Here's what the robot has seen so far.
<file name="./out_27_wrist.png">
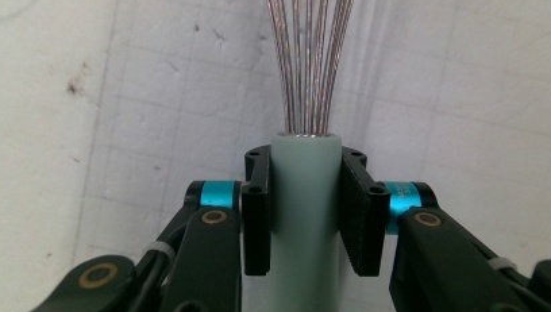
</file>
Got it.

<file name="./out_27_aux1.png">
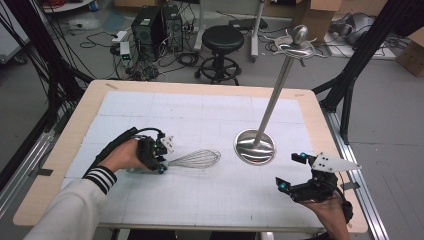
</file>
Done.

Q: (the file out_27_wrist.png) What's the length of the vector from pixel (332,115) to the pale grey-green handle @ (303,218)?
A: 0.048 metres
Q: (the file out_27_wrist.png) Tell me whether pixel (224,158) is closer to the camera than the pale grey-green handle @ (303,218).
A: no
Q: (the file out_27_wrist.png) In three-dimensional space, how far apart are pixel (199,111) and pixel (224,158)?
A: 0.020 metres
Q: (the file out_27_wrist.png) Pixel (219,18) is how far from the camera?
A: 0.110 metres
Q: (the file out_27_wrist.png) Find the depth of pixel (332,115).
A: 0.112 metres
